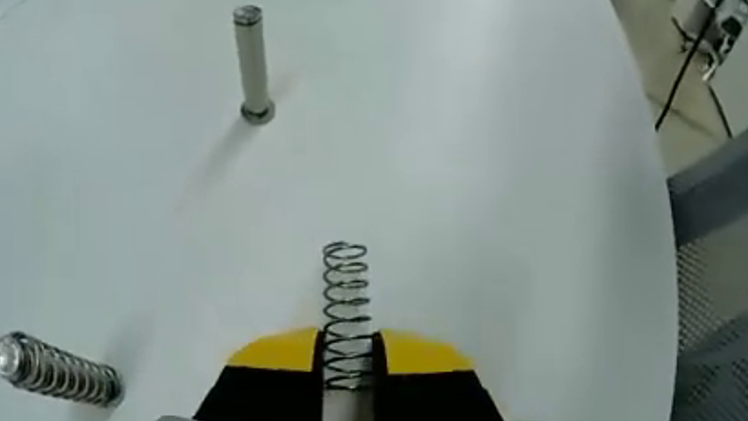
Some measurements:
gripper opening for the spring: 1.7 cm
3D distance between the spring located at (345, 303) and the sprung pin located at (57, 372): 10.0 cm
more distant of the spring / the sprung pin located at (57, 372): the spring
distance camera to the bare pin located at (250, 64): 15.8 cm
